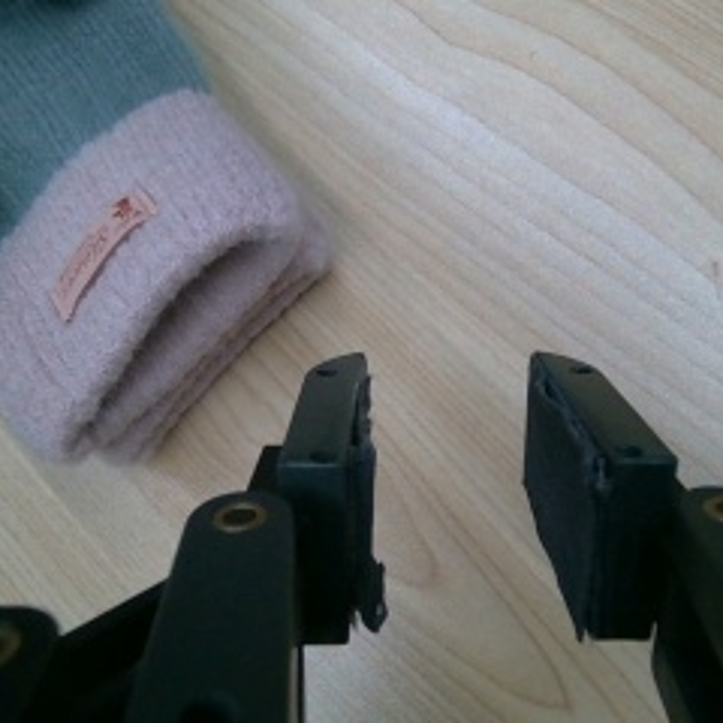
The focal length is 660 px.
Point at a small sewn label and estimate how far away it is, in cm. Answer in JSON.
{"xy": [134, 209], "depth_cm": 13.8}
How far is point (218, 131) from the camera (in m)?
0.147
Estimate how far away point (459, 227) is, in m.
0.172
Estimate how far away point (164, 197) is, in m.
0.138
